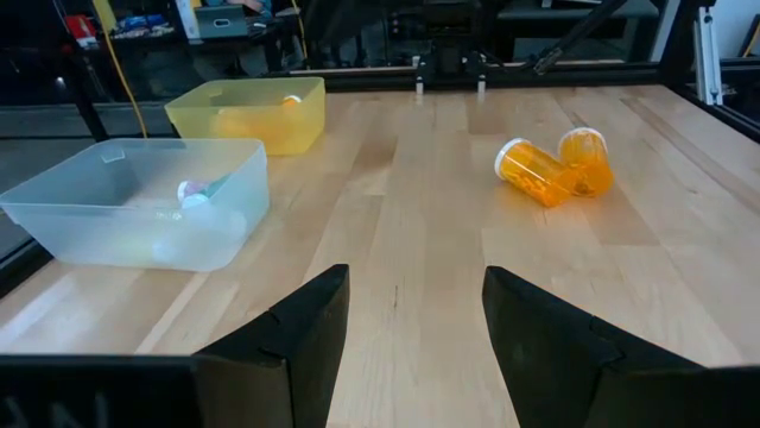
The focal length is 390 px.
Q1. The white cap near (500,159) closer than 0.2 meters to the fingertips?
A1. No

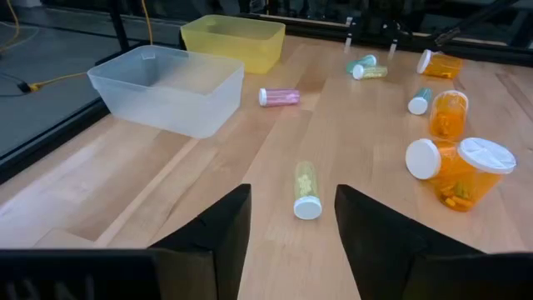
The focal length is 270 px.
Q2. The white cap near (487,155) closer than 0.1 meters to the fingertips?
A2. No

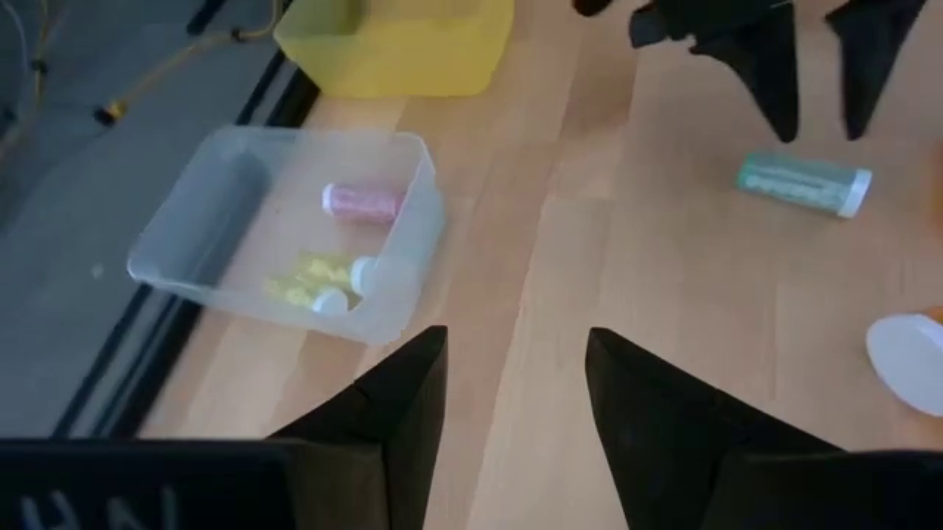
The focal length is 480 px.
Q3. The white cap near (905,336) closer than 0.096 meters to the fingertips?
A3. No

